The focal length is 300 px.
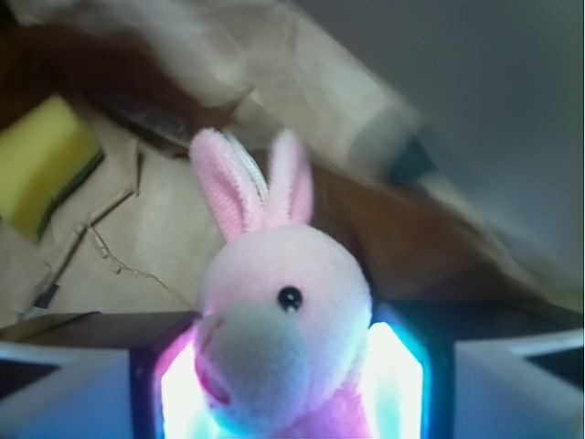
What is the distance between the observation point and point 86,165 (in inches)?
6.14

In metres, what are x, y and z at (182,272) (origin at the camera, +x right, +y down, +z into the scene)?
(-0.050, 0.025, 0.158)

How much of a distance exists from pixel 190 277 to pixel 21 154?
0.326 feet

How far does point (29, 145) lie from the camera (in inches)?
5.19

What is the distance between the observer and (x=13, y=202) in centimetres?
13.0

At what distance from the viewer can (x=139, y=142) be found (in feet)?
0.550

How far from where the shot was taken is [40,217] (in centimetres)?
14.7

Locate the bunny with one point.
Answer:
(282, 338)

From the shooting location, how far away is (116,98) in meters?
0.163

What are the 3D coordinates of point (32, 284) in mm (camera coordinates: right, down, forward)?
(-130, 32, 150)

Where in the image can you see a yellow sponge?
[47,161]

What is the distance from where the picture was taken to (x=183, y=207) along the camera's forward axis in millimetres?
165

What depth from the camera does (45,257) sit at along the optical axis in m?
0.153
